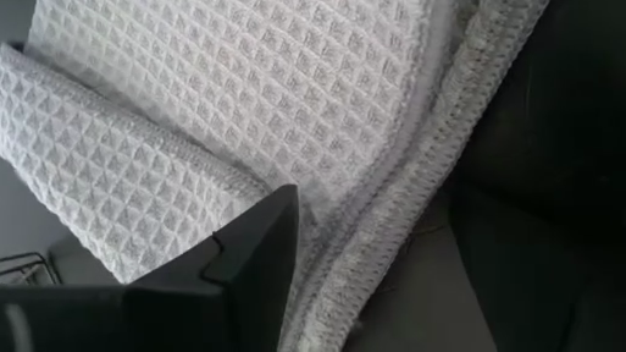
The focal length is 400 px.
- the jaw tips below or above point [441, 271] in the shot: above
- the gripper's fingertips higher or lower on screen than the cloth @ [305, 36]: lower
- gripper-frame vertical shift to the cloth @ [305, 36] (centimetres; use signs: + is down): -4.4
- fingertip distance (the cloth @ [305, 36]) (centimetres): 5.1
